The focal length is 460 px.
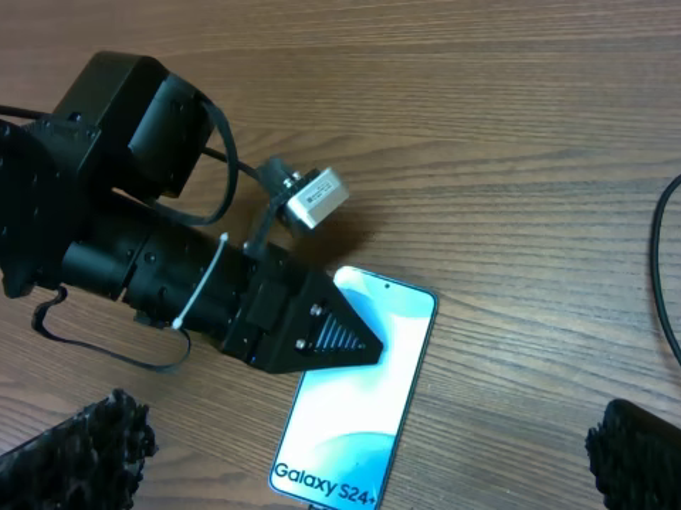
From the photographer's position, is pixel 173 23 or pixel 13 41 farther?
pixel 13 41

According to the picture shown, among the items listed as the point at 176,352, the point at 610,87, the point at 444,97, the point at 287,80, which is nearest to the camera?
the point at 610,87

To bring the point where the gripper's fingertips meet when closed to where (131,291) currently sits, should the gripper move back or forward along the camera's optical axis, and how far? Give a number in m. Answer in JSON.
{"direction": "forward", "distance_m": 0.154}

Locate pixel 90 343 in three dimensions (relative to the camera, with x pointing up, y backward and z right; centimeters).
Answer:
(-8.3, -44.7, -23.1)

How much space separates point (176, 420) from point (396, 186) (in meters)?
0.26

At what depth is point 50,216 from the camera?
0.21 meters

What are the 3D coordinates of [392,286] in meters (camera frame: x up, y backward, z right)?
(-0.023, -0.331, 0.038)

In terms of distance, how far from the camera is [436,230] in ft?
1.12

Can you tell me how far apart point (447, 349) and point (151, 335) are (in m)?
0.26

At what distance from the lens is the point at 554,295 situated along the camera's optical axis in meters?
0.30

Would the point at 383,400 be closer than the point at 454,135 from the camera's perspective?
Yes

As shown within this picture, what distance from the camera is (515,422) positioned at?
11.22 inches

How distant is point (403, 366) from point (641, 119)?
0.24 metres

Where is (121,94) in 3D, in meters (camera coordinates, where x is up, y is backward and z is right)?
(0.079, -0.234, -0.107)

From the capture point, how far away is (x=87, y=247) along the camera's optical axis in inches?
9.36

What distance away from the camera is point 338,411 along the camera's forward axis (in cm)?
32.4

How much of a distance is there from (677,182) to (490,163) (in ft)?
0.40

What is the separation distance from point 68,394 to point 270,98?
0.33m

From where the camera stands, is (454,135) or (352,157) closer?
(454,135)

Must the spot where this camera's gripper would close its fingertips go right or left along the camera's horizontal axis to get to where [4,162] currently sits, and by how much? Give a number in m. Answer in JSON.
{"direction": "left", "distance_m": 0.136}

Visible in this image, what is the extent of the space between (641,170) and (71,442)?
0.34m

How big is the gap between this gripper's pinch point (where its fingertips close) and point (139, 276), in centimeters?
18.8

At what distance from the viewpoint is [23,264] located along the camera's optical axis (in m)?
0.22

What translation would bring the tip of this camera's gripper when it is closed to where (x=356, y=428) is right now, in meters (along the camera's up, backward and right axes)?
(-0.085, -0.221, 0.004)

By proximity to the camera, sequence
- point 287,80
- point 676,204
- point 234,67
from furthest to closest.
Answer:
point 234,67 → point 287,80 → point 676,204

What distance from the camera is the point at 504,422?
0.944ft

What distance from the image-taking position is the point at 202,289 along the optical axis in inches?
9.90
